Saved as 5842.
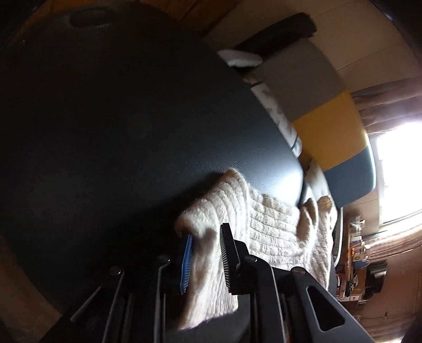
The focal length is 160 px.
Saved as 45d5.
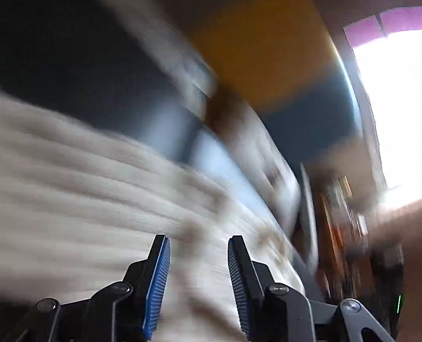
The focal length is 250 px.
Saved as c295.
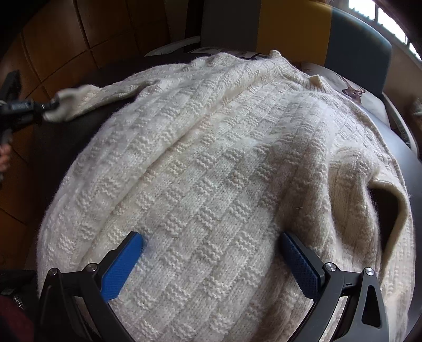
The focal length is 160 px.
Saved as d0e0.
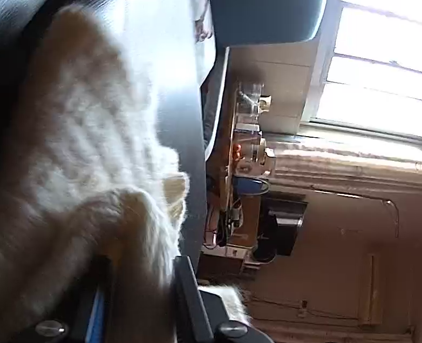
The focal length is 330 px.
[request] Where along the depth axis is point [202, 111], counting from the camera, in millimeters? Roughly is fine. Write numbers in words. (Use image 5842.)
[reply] Two hundred seventy-three millimetres
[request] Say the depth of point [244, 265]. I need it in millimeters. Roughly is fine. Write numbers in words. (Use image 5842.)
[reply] Eighty-three millimetres
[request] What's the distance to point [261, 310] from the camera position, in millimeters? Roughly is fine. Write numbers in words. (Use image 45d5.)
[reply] Seventy-four millimetres
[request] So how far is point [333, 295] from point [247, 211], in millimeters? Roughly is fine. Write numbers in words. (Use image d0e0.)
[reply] One thousand four hundred thirteen millimetres
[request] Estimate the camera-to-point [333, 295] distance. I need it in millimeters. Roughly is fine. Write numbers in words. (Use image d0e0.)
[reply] Three thousand seventy-eight millimetres
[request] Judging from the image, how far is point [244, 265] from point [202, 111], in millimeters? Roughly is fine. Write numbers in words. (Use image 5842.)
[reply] Two hundred fifty-eight millimetres
